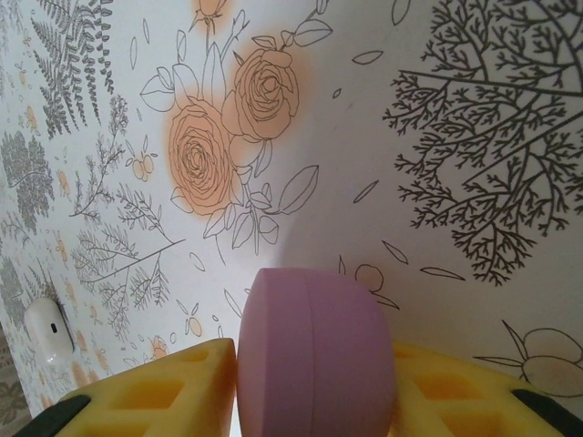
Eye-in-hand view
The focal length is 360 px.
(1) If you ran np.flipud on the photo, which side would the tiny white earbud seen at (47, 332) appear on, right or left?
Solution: left
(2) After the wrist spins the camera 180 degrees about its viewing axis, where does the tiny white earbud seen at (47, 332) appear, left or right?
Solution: right
